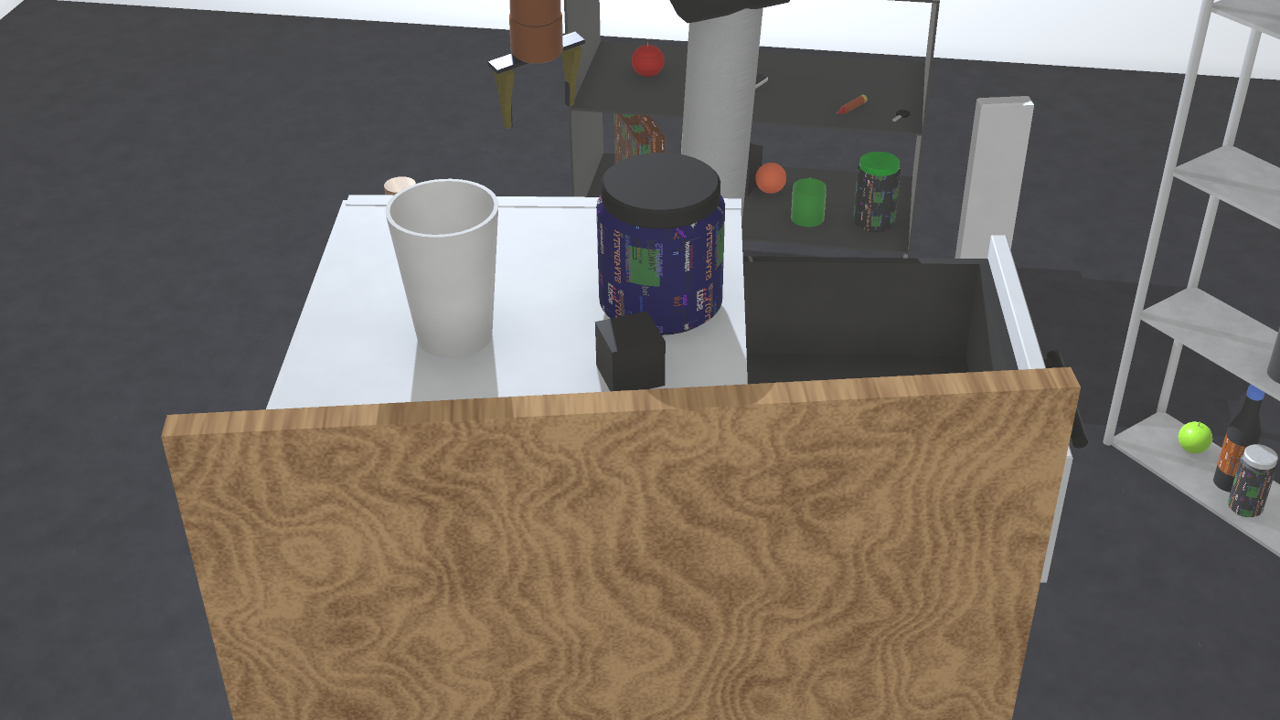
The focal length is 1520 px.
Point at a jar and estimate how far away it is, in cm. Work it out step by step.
Location: (661, 240)
Edge pixels: (597, 243), (723, 243)
Span in pixels = 723 − 597 = 126 px
Actual span ≈ 8.6 cm
Distance from the camera = focal length × actual span ÷ span in pixels = 1520 × 8.6 ÷ 126 = 103.7 cm
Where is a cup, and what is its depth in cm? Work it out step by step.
Location: (447, 262)
Edge pixels: (441, 179), (441, 356)
Span in pixels = 356 − 179 = 177 px
Actual span ≈ 12.1 cm
Distance from the camera = focal length × actual span ÷ span in pixels = 1520 × 12.1 ÷ 177 = 103.9 cm
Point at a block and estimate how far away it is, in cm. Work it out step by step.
Location: (630, 353)
Edge pixels: (596, 352), (665, 350)
Span in pixels = √((665 − 596)² + (352 − 350)²) = 69 px
Actual span ≈ 4.6 cm
Distance from the camera = focal length × actual span ÷ span in pixels = 1520 × 4.6 ÷ 69 = 101.3 cm
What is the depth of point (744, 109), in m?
1.456
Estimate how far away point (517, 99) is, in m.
4.300
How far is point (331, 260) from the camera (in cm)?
114.6
